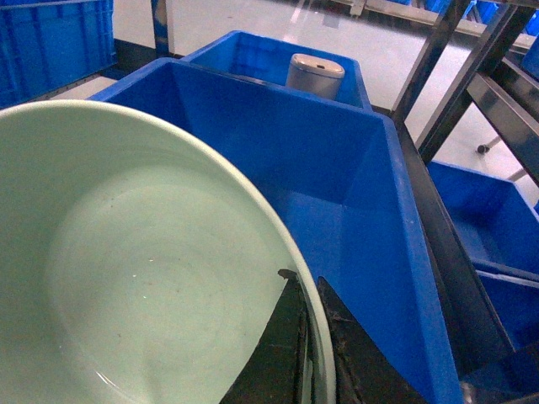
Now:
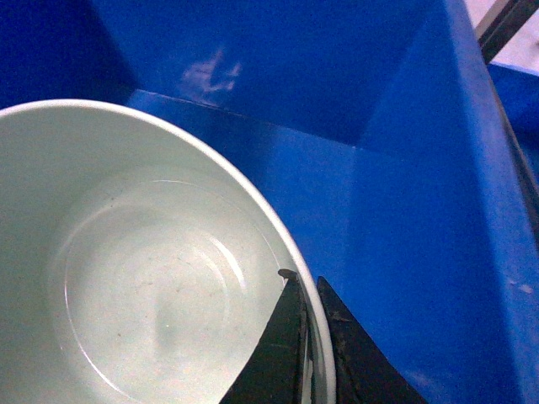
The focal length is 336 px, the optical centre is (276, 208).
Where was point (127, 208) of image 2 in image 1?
moved
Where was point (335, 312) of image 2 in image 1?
on the gripper
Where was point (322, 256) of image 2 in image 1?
[325, 265]
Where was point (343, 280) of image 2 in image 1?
[339, 278]
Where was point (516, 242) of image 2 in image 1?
[410, 211]
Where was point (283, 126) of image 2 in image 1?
[295, 191]
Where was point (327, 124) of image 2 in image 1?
[323, 190]
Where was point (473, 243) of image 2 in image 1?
[396, 215]
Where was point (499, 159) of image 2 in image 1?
[406, 185]
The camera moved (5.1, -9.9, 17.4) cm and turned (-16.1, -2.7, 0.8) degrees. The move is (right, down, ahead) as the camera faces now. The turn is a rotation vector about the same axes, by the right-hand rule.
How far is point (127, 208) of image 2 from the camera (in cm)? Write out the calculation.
Same point in image 1: it moved, so can't triangulate
Depth ≈ 12.0 cm
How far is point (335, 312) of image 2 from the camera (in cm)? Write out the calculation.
Same point in image 1: it moves with the camera, so can't triangulate
Depth ≈ 7.9 cm
